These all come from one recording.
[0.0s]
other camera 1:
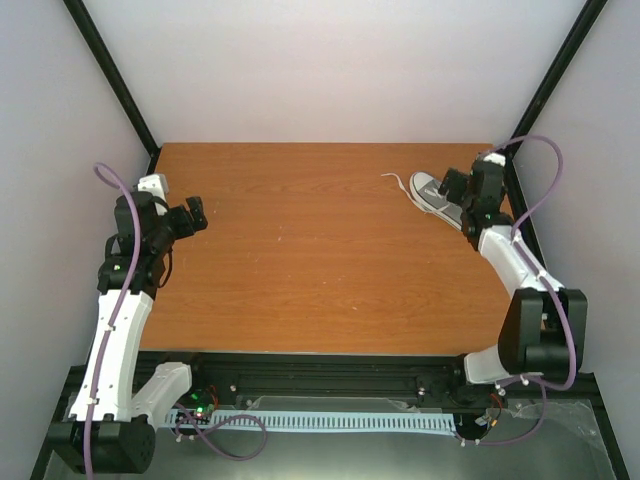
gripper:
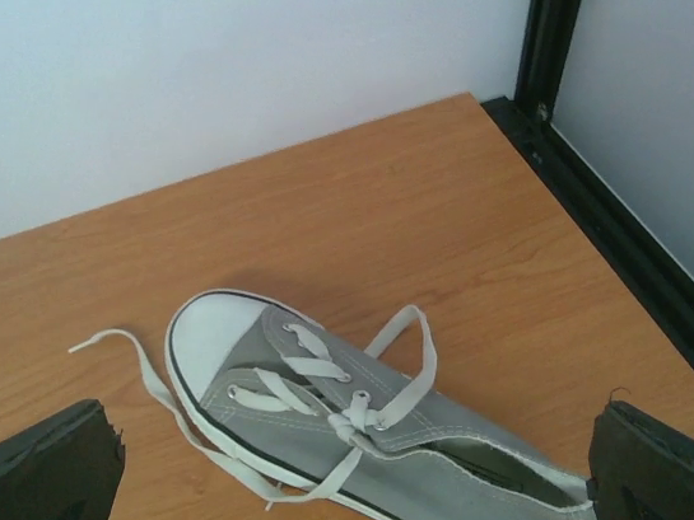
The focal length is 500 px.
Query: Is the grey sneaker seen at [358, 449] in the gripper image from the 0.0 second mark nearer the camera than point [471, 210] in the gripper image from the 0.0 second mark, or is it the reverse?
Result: The grey sneaker seen at [358, 449] in the gripper image from the 0.0 second mark.
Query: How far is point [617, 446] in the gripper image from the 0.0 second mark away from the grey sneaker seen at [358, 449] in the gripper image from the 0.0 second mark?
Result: 18.0 cm.
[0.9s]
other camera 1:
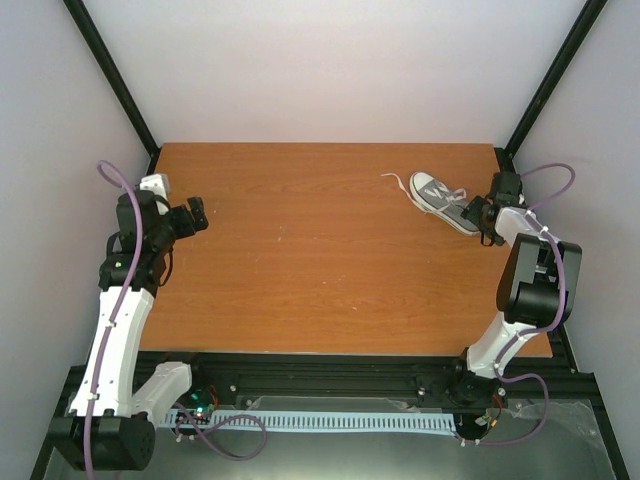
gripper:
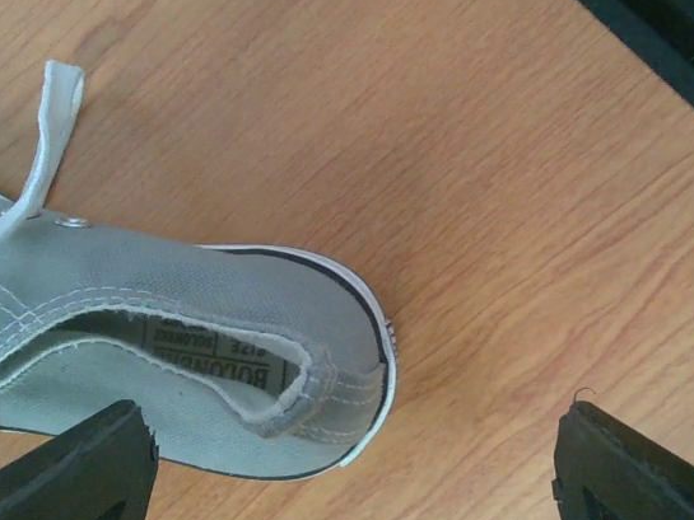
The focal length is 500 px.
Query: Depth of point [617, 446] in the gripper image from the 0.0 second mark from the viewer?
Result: 8.3 cm.
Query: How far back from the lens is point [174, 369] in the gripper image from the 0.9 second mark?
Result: 11.4 cm.
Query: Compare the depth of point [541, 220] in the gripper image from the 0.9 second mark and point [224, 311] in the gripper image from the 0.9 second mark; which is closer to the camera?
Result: Point [224, 311] in the gripper image from the 0.9 second mark.
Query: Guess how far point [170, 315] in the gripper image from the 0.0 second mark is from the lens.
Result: 36.2 cm.
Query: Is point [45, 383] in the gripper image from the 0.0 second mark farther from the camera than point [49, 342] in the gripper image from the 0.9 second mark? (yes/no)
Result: Yes.
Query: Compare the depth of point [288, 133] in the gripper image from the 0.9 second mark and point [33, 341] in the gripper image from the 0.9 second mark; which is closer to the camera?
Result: Point [33, 341] in the gripper image from the 0.9 second mark.
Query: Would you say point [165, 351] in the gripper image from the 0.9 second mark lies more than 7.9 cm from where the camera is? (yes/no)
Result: Yes.
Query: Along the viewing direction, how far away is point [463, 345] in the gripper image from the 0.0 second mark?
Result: 32.0 cm.
